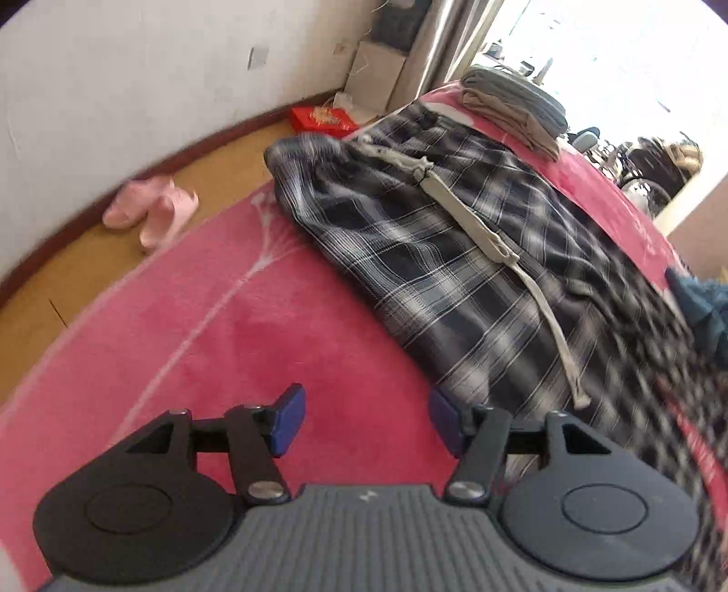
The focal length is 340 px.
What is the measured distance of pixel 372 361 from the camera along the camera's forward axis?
0.698ft

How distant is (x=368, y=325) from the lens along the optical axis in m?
0.23

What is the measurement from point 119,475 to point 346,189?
27.7 cm

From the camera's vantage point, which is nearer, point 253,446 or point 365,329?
point 253,446

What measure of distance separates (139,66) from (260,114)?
2.024 ft

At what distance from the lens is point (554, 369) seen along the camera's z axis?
0.25 meters

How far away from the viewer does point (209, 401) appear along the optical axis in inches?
6.61

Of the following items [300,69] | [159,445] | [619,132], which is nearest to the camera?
[159,445]

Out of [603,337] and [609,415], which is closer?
[609,415]

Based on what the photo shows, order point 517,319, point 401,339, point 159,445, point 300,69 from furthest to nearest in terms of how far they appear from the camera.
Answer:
point 300,69 > point 517,319 > point 401,339 > point 159,445

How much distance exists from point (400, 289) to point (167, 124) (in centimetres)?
97.8

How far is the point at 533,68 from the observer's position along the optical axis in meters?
1.53

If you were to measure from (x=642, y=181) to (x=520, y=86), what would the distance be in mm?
1834

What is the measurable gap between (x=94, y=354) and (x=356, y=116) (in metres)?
1.55

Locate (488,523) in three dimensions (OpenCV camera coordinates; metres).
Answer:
(0.021, 0.038, 0.049)

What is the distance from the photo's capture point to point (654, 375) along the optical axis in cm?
31.3

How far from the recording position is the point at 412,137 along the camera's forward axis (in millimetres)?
380

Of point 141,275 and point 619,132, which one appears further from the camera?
point 619,132

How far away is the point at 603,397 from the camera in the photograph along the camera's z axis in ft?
0.84

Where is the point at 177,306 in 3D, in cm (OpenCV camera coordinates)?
(-12.1, -0.3, 19.3)

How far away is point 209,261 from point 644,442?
0.44 metres

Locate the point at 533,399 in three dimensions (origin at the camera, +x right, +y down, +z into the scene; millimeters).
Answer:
(126, 67, 232)

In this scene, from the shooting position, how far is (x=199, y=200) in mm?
879
